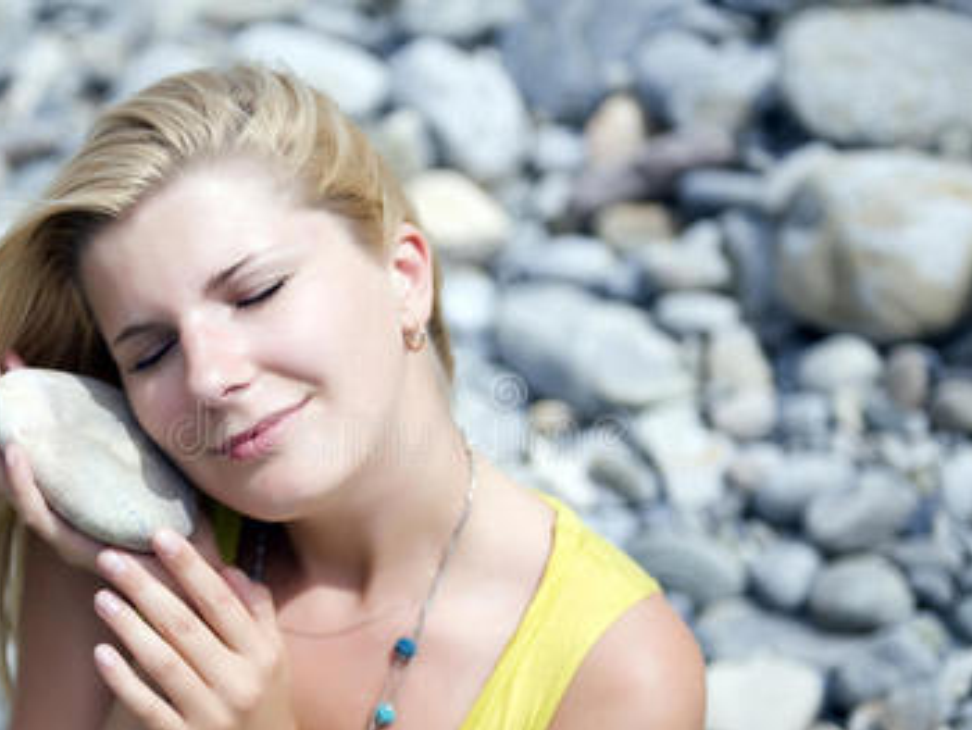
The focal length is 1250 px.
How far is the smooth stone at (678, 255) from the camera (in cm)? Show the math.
Edges: (635, 257), (727, 257)
Physical size ≈ 36.2 cm
Size in the image = 727 − 635 = 92 px
Distance = focal length × physical size ÷ size in the image = 1250 × 36.2 ÷ 92 = 491.8 cm
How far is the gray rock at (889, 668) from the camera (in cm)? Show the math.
Edges: (828, 685), (950, 637)
Physical size ≈ 36.2 cm
Size in the image = √((950 − 828)² + (685 − 637)²) = 131 px
Distance = focal length × physical size ÷ size in the image = 1250 × 36.2 ÷ 131 = 345.4 cm
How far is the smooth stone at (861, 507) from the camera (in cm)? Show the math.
Edges: (808, 537), (915, 489)
Physical size ≈ 36.2 cm
Size in the image = √((915 − 808)² + (537 − 489)²) = 117 px
Distance = focal length × physical size ÷ size in the image = 1250 × 36.2 ÷ 117 = 386.8 cm
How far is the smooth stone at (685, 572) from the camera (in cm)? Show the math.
Edges: (633, 539), (743, 591)
Physical size ≈ 37.7 cm
Size in the image = √((743 − 633)² + (591 − 539)²) = 122 px
Distance = focal length × physical size ÷ size in the image = 1250 × 37.7 ÷ 122 = 386.3 cm
